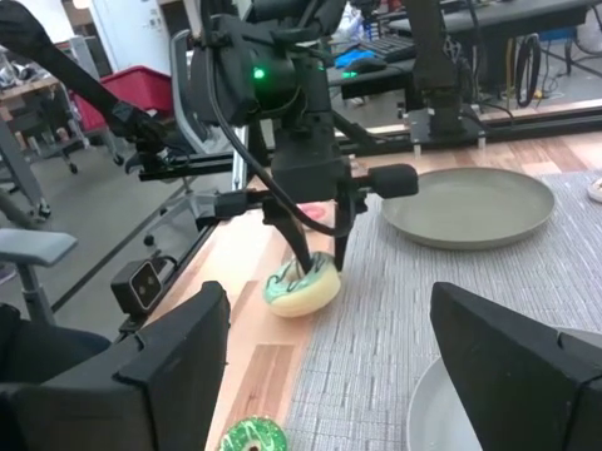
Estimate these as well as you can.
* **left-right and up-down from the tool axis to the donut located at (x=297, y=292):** 0.6 cm to the left / 13.9 cm down
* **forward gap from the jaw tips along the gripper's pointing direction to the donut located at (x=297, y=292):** 24.8 cm
